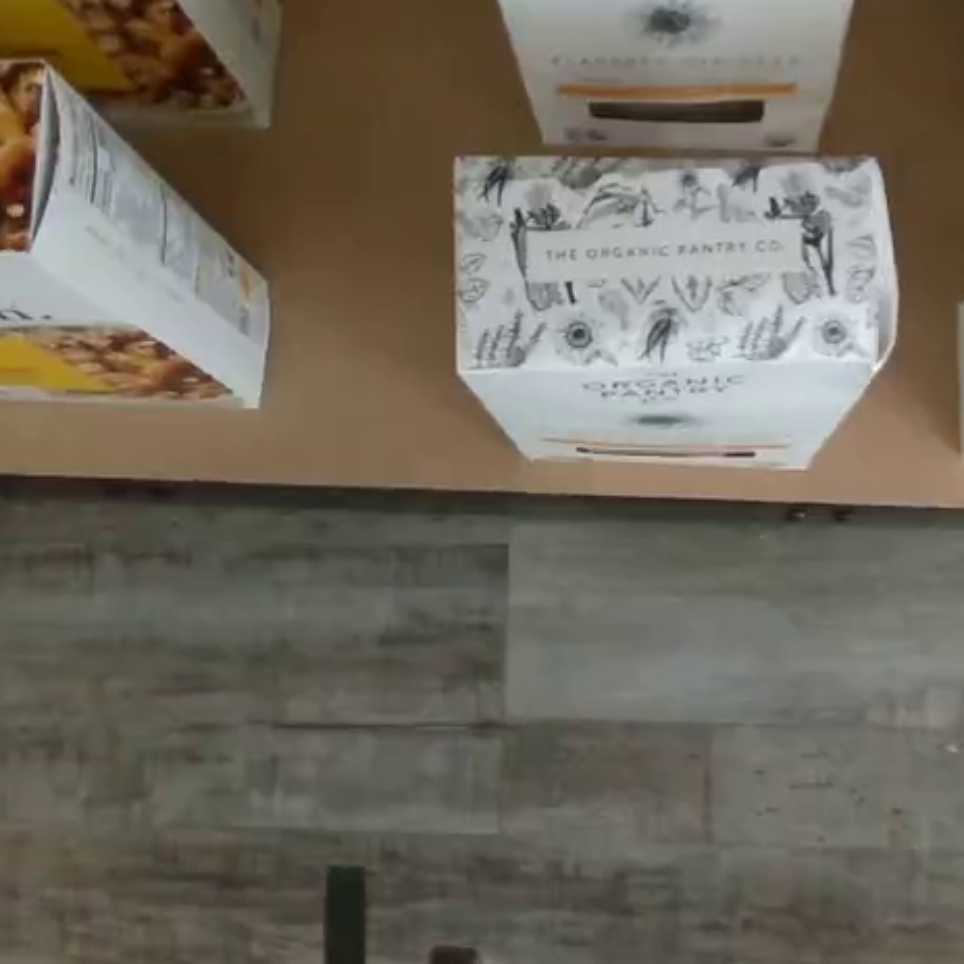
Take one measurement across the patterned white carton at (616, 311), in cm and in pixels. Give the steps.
Real size ~ 12.3 cm
Opposite edges: (458, 311), (895, 313)
Apparent size = sqrt((895 - 458)**2 + (313 - 311)**2) = 437 px
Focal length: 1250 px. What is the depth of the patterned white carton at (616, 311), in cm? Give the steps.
Depth = focal length * real size / apparent size = 1250 * 12.3 / 437 = 35.2 cm
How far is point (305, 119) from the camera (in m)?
0.563
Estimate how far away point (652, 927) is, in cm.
57.4
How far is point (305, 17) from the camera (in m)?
0.572
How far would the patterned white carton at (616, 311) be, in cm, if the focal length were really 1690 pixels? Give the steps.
Depth = focal length * real size / apparent size = 1690 * 12.3 / 437 = 47.6 cm
